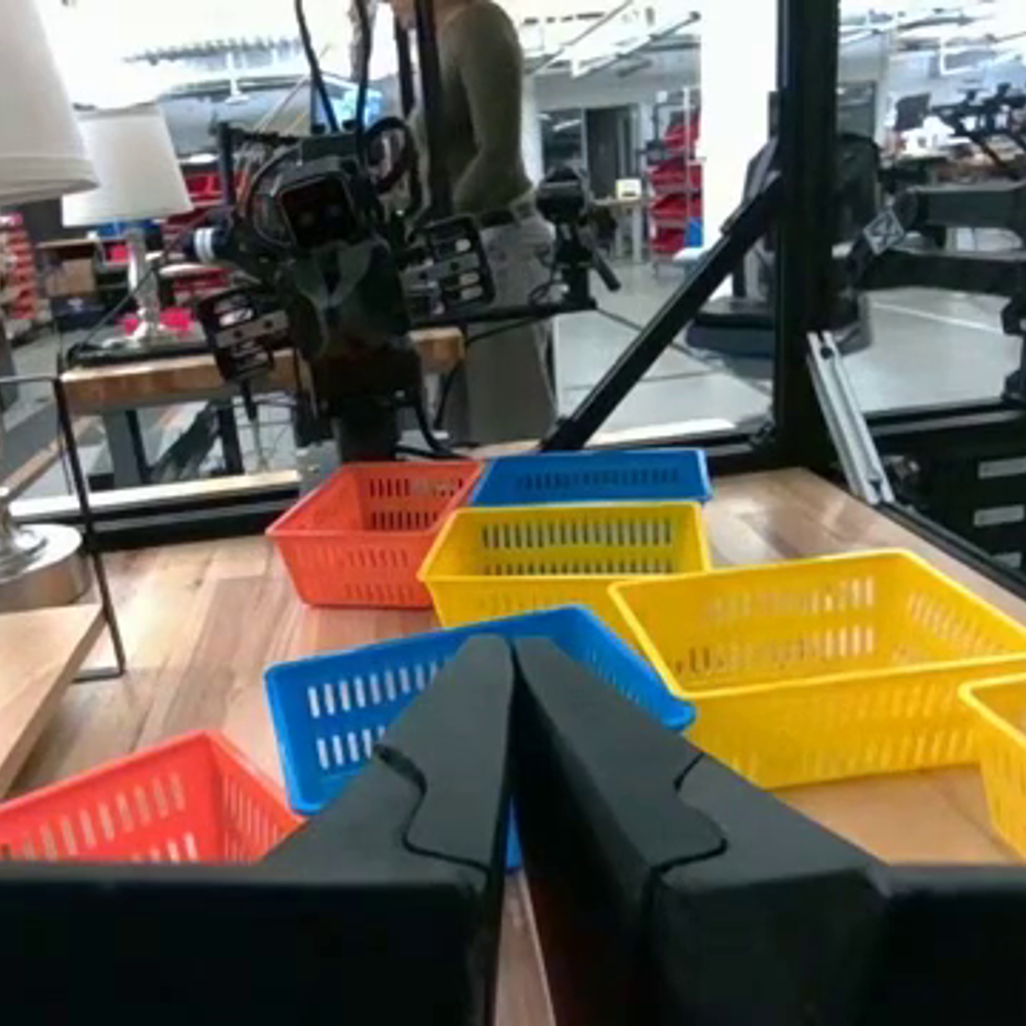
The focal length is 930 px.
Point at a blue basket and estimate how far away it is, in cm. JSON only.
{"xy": [651, 474], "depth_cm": 68.5}
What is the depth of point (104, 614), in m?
0.554
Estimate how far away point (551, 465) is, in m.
0.693
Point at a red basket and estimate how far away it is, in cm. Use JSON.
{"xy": [169, 807], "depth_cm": 33.9}
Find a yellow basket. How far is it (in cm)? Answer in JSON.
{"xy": [816, 651], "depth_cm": 49.0}
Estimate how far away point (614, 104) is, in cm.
412.0
